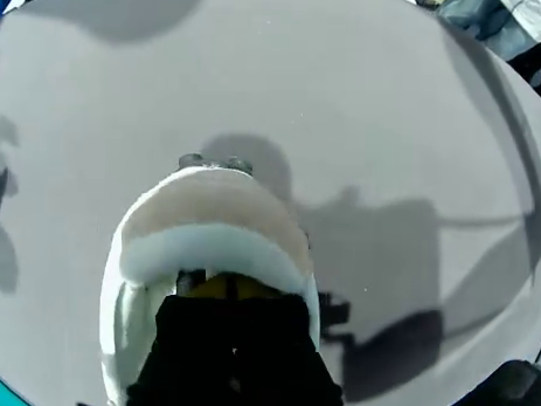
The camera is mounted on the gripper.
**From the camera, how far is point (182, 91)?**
It's 16.5 cm away.

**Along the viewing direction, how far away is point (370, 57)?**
Approximately 18.4 cm.

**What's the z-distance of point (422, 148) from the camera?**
The camera is 18.3 cm from point (422, 148).

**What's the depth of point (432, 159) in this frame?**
Roughly 18.3 cm.

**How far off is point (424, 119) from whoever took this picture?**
That's 18.5 cm.

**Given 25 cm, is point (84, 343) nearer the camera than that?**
Yes

